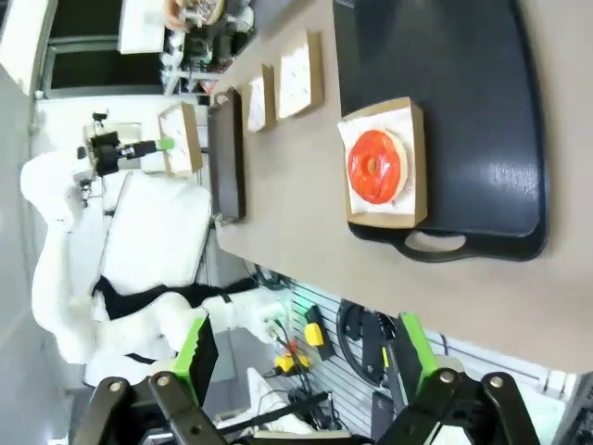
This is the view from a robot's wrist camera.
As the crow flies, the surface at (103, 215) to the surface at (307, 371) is 3.622 m.
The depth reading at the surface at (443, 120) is 0.341 m.
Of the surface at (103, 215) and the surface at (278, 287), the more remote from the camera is the surface at (103, 215).
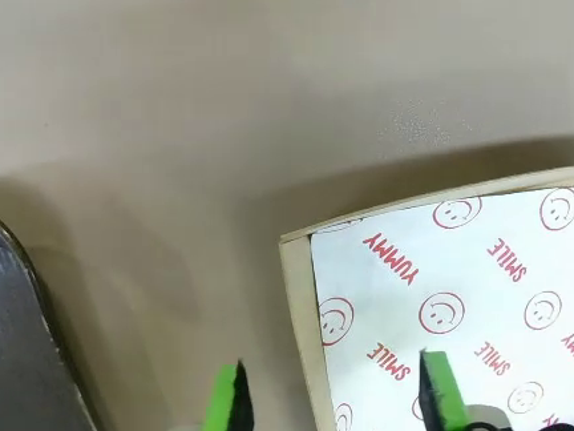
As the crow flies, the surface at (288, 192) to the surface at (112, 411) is 0.120 m.
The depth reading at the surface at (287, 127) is 0.158 m.
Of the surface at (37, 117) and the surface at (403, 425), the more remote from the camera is the surface at (403, 425).
